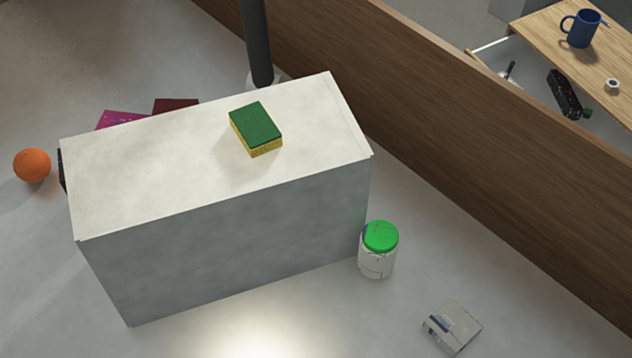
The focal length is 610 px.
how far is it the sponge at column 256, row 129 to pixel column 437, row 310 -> 0.506 m
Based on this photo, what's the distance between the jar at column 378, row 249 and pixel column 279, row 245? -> 0.187 m
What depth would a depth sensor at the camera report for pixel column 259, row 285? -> 1.243 m
